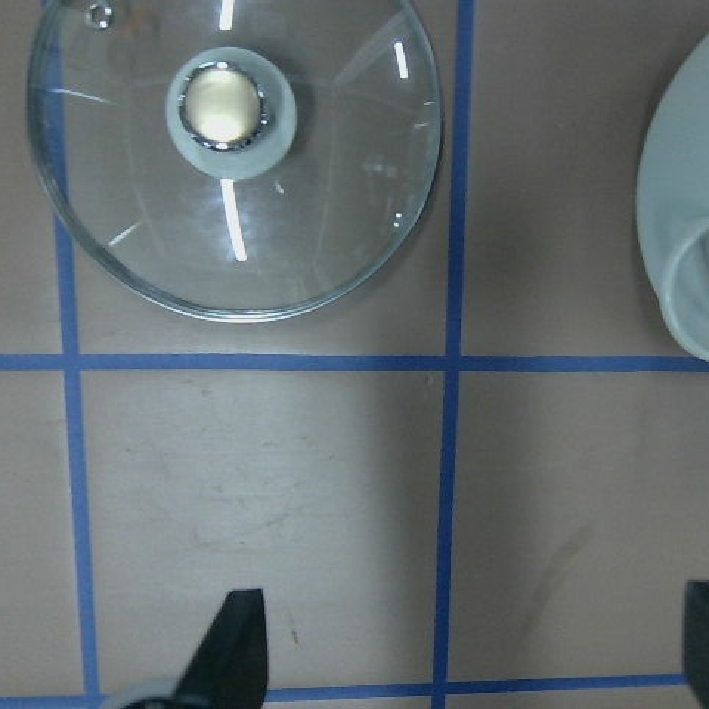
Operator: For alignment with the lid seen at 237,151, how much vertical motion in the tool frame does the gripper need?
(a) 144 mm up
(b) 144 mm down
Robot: (a) 144 mm up
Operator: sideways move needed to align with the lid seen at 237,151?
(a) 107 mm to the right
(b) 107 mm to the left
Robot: (b) 107 mm to the left
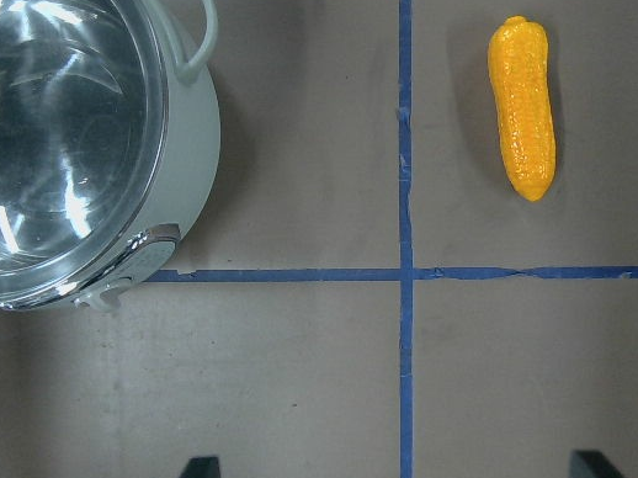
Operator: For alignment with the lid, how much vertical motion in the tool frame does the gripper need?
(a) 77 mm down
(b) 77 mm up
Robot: (b) 77 mm up
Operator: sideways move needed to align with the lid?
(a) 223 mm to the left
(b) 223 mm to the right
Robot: (a) 223 mm to the left
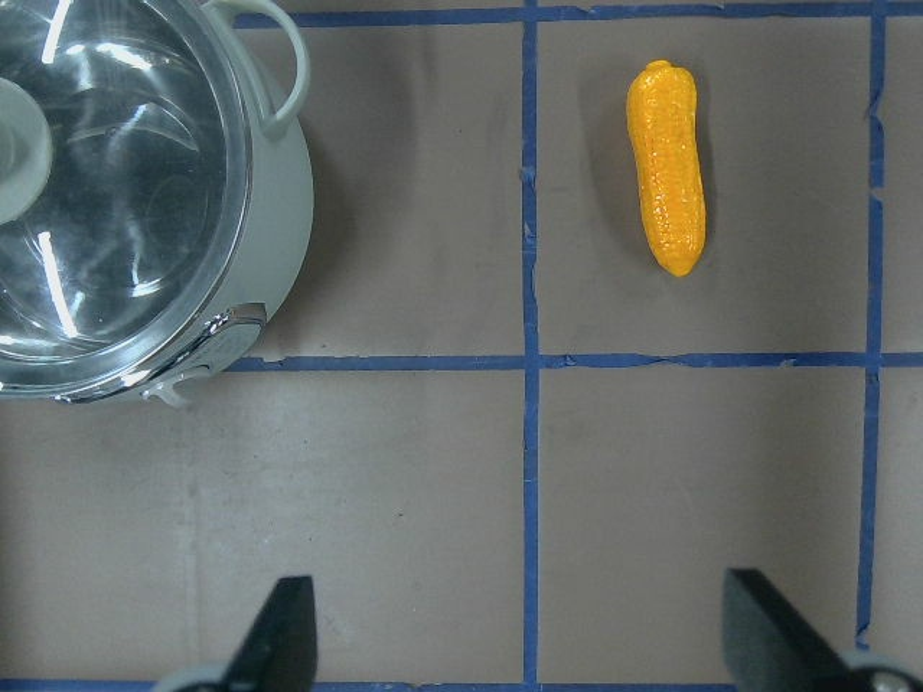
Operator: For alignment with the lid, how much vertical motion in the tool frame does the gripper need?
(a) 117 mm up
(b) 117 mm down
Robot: (a) 117 mm up
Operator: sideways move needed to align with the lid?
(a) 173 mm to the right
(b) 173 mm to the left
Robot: (b) 173 mm to the left
